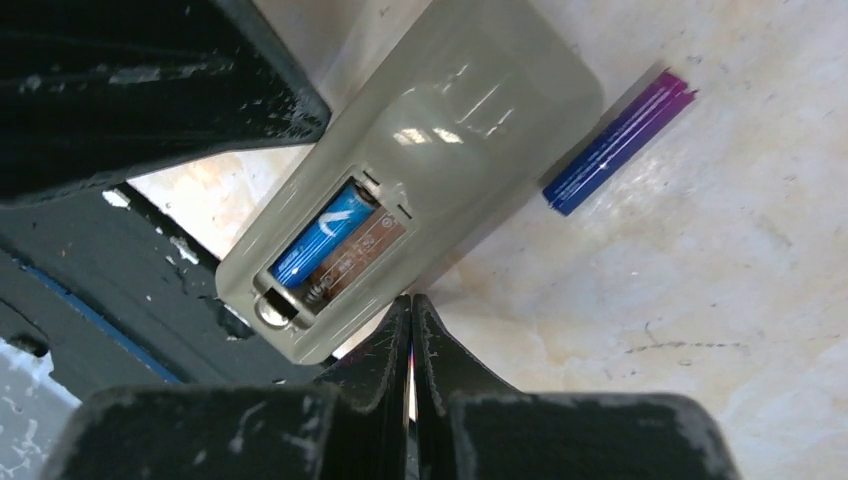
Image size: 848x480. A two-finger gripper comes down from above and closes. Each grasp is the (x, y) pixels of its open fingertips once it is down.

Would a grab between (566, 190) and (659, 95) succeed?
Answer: No

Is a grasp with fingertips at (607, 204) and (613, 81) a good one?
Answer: No

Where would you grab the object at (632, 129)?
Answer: [[565, 105], [653, 185]]

